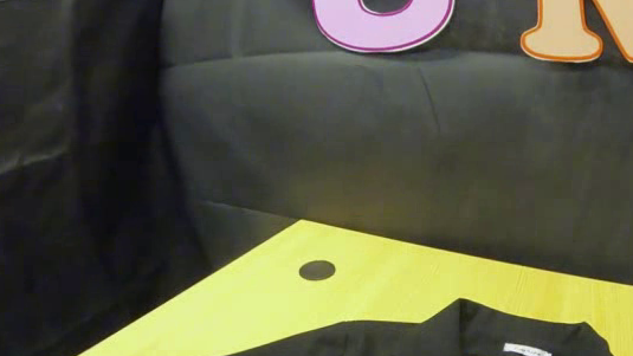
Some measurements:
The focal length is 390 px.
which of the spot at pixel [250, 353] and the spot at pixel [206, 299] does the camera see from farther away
The spot at pixel [206, 299]
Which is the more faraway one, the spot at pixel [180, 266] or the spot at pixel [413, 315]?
The spot at pixel [180, 266]
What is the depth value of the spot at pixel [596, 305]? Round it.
39 cm
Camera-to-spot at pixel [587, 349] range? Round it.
28 cm
